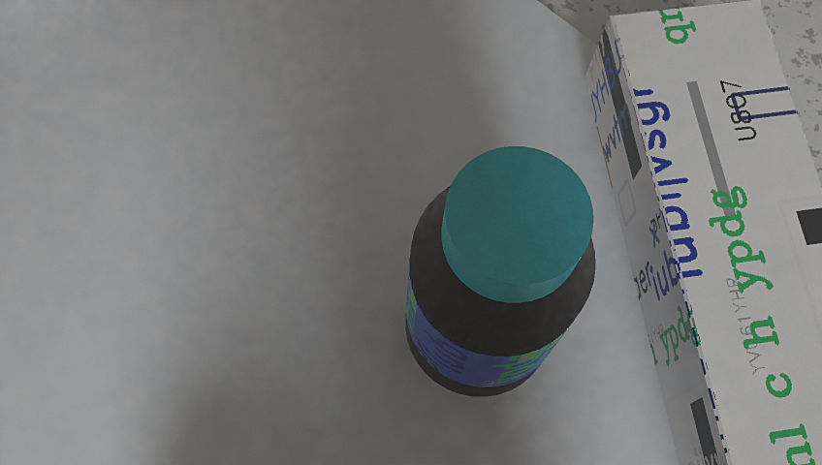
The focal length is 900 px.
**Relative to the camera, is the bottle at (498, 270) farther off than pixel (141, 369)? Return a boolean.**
false

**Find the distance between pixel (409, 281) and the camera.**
I'd say 8.5 in.

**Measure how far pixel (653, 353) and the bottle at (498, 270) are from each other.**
It's about 4.0 in.

